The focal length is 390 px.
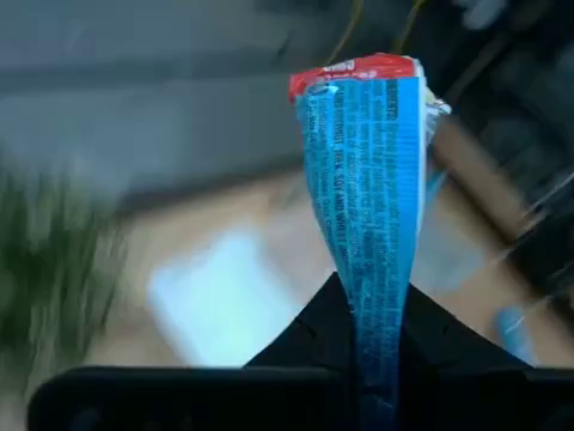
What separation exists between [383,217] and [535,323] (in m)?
0.790

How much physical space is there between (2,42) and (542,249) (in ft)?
7.038

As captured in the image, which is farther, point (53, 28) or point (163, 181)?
point (53, 28)

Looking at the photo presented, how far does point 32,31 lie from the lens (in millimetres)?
1839

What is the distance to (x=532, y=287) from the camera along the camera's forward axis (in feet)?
2.339

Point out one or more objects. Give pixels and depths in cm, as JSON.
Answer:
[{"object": "wrapper", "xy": [372, 281], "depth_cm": 7.1}, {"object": "blue-wrapped granola bar", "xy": [365, 180], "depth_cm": 6.9}]

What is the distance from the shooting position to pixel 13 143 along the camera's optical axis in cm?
145.4

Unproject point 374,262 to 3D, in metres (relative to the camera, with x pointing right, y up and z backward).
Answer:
(0.016, -0.009, -0.071)

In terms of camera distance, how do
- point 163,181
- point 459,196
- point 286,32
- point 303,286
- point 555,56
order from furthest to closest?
point 286,32
point 163,181
point 555,56
point 459,196
point 303,286

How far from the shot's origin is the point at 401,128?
67 mm

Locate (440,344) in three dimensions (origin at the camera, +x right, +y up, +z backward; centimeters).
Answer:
(2.5, -2.1, -6.2)

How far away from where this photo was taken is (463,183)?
0.877 metres

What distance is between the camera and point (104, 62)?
1.898 metres

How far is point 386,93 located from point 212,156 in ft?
5.857

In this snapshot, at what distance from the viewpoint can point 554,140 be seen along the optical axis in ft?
3.671

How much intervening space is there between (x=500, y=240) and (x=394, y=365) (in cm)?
85.6

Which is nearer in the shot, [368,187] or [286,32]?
[368,187]

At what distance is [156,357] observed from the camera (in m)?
0.406
